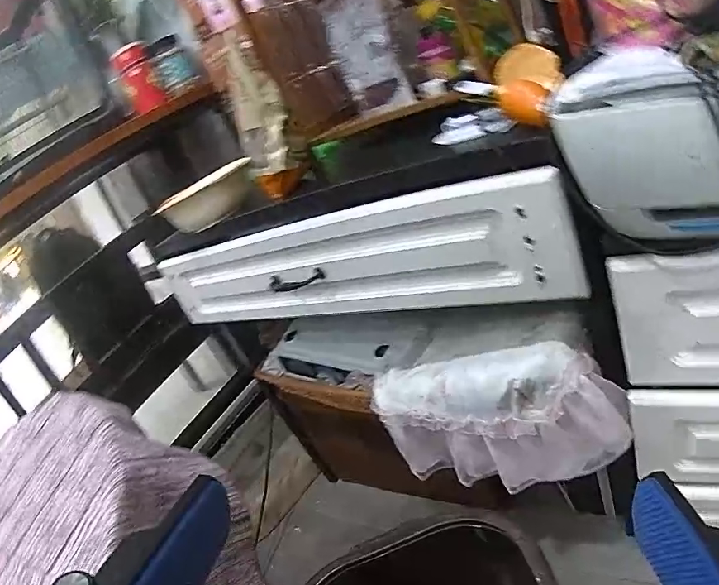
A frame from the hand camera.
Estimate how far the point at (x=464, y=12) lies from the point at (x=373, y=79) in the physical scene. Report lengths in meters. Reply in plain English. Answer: The distance from the point at (x=373, y=79) to the point at (x=464, y=12) is 0.214 meters.
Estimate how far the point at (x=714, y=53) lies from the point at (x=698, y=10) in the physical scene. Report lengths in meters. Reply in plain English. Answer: The distance from the point at (x=698, y=10) to the point at (x=714, y=53) is 0.168 meters.
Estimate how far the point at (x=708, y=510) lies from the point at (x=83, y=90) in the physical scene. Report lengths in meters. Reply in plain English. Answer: The distance from the point at (x=83, y=90) to the point at (x=708, y=510) is 1.475 meters.
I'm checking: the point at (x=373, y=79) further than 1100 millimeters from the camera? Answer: no
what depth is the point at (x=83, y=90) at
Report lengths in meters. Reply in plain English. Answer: Looking through the camera, the point at (x=83, y=90) is about 1.021 meters away.
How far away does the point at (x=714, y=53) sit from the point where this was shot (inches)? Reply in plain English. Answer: The point at (x=714, y=53) lies at roughly 10.9 inches from the camera.
